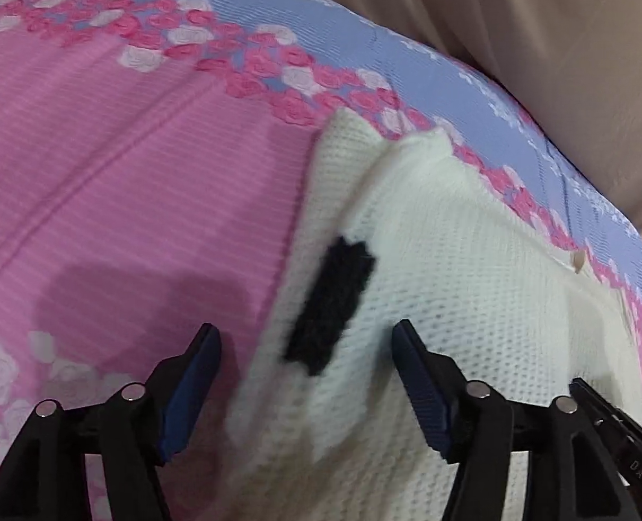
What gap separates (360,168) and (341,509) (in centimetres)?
15.0

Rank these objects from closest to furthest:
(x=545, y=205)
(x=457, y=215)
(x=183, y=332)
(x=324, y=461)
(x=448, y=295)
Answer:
(x=324, y=461) → (x=183, y=332) → (x=448, y=295) → (x=457, y=215) → (x=545, y=205)

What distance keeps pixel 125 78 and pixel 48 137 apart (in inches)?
2.74

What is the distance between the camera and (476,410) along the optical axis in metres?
0.070

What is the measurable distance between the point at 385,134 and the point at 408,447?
21.5 cm

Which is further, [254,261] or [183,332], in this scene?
[254,261]

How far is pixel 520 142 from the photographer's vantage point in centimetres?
36.3

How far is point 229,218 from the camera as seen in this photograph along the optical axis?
0.150 meters

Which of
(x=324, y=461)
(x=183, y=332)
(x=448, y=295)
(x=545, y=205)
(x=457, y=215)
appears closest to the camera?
(x=324, y=461)

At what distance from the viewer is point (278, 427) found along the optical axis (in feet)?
0.315

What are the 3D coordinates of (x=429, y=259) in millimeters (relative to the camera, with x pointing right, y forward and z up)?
(51, 146, 0)

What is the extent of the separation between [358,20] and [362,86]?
0.139m

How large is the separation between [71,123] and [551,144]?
67.8 centimetres

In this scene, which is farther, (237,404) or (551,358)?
(551,358)

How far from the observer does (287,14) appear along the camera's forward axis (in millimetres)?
260

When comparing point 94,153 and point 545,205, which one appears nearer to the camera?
point 94,153

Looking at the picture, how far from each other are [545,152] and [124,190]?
56.5cm

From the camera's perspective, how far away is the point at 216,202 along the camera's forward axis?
5.93 inches

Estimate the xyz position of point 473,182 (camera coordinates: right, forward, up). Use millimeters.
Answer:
(116, 223, 57)

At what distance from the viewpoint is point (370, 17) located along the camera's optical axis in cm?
42.1

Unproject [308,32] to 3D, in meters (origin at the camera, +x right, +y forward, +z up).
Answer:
(-0.009, 0.260, 0.222)

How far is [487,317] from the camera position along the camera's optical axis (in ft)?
0.471

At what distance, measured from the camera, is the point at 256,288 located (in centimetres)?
14.0
